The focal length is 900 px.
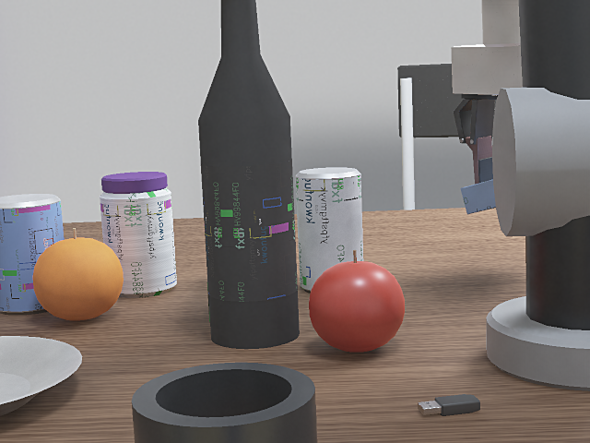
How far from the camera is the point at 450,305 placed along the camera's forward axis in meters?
0.845

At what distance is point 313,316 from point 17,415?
9.09 inches

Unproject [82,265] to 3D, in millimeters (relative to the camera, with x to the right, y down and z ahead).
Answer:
(-192, 40, 816)

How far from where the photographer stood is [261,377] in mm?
537

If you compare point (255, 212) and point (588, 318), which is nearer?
point (588, 318)

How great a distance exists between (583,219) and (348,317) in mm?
186

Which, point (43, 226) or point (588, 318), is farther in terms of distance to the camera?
point (43, 226)

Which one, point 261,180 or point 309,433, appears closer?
point 309,433

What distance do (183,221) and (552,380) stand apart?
860 mm

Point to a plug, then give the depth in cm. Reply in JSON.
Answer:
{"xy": [450, 405], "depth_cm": 57.9}

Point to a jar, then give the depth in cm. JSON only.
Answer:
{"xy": [140, 231], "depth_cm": 91.1}

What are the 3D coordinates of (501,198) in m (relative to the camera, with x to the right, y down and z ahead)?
(0.153, -0.017, 0.673)

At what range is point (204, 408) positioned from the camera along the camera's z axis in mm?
542

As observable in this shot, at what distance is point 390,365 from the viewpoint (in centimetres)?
68.5

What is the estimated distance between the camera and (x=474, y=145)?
0.962 meters

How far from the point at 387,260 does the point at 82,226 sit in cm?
55.5

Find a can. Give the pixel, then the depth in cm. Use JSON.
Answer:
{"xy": [327, 220], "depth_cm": 88.7}

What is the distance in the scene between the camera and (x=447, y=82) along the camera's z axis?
2109 mm

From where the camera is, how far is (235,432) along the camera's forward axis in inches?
17.93

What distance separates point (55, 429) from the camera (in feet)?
1.923
